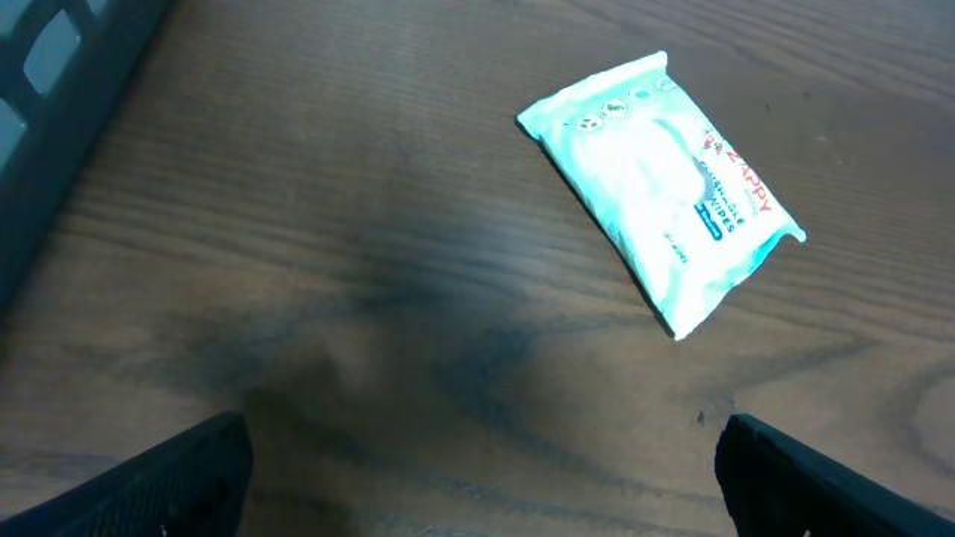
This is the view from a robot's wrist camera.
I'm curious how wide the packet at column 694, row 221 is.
approx. 6.5 cm
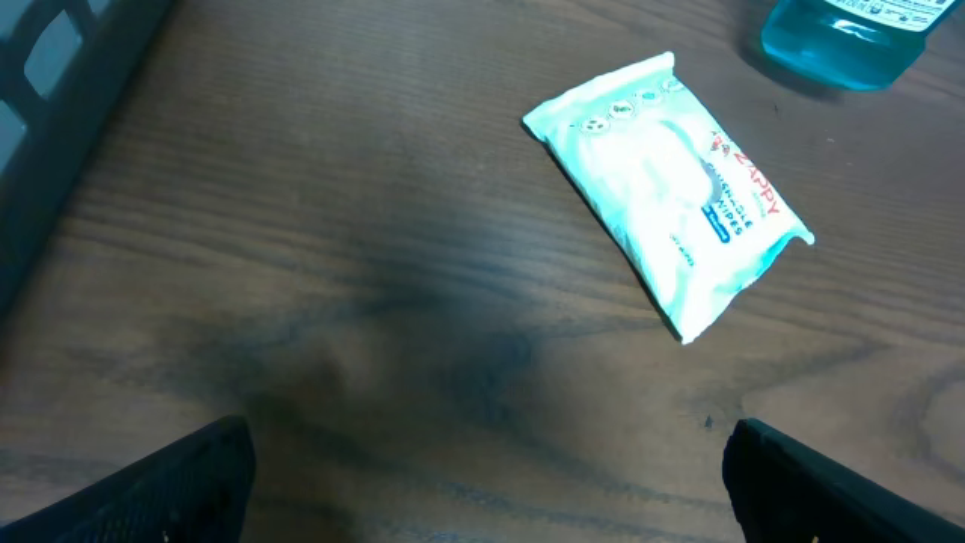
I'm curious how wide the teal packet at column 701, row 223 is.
approx. 6.4 cm
